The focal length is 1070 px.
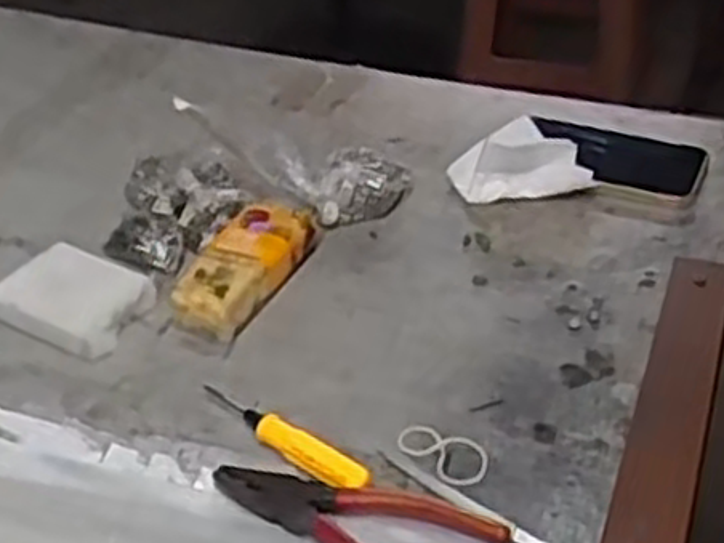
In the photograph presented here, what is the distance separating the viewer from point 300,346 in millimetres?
627

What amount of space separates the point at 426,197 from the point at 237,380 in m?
0.203

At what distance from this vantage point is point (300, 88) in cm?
85.8

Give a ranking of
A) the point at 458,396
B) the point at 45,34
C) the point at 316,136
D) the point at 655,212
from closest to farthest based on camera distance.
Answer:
the point at 458,396 < the point at 655,212 < the point at 316,136 < the point at 45,34

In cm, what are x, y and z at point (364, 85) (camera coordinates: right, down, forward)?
(0.3, -14.7, 85.1)

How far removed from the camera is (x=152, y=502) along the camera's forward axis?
541 mm

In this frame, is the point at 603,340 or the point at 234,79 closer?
the point at 603,340

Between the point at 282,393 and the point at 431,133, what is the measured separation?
0.270 meters

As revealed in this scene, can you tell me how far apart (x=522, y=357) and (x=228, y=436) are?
0.546 ft

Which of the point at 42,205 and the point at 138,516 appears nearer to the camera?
the point at 138,516

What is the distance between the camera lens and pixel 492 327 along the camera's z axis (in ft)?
2.057

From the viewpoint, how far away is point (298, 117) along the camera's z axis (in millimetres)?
831

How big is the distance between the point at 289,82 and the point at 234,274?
0.275 meters

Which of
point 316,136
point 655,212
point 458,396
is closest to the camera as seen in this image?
point 458,396

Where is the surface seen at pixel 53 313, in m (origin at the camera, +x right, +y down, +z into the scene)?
(-0.175, 0.024, 0.637)

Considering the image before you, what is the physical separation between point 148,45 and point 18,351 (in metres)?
0.373

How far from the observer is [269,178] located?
732mm

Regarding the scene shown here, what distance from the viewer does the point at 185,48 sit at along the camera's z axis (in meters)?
0.914

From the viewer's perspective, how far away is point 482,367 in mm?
600

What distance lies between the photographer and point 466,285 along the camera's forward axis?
0.658 m

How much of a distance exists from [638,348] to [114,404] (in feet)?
0.956

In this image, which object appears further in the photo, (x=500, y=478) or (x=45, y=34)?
(x=45, y=34)

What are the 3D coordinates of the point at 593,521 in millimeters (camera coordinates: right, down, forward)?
(112, 121, 511)
